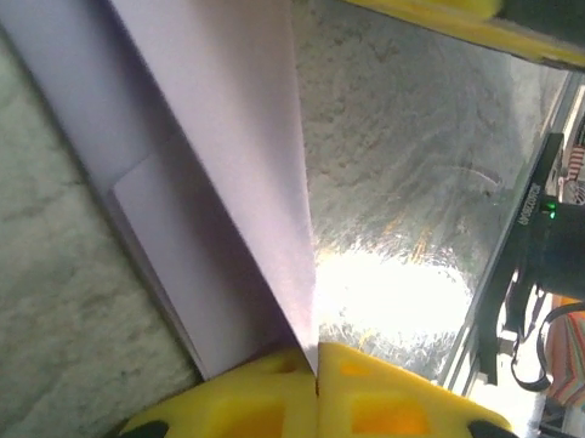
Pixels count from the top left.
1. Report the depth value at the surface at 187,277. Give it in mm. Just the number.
72
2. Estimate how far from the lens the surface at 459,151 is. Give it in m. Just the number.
0.176
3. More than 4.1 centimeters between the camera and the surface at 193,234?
Yes
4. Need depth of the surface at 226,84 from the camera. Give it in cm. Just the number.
7.0
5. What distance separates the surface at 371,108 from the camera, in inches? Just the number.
4.4
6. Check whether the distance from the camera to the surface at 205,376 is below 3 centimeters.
No
